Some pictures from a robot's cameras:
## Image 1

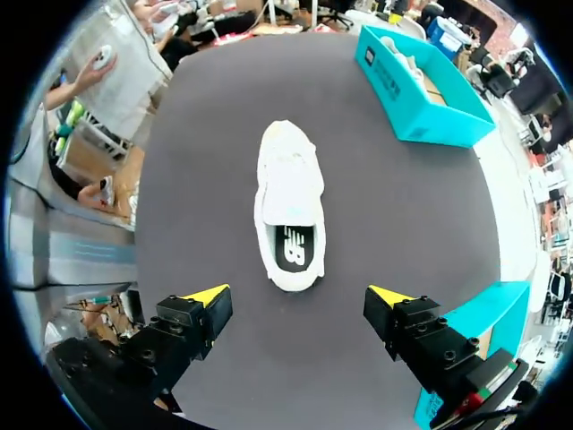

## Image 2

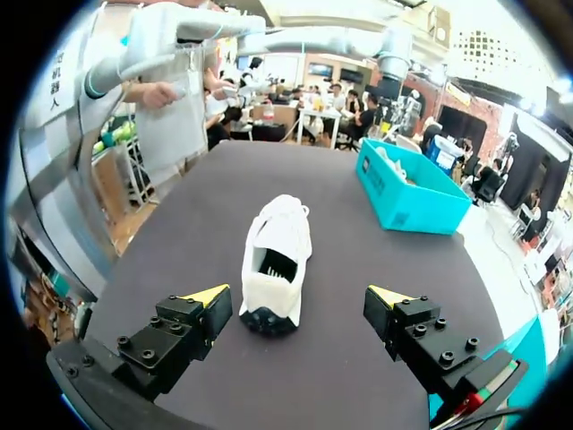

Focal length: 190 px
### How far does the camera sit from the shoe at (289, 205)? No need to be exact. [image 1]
About 235 millimetres from the camera.

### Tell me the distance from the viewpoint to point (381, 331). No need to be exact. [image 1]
It's about 84 millimetres away.

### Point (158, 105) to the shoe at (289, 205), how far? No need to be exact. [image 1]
Best guess: 598 millimetres.

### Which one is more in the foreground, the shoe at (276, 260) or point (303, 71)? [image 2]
The shoe at (276, 260), by the look of it.

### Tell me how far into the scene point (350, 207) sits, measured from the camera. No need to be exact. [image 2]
Maybe 529 millimetres.

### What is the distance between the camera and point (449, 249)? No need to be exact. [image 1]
Close to 317 millimetres.

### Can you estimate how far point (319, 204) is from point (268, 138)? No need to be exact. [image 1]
~146 millimetres

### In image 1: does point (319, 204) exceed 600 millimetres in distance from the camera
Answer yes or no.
No.

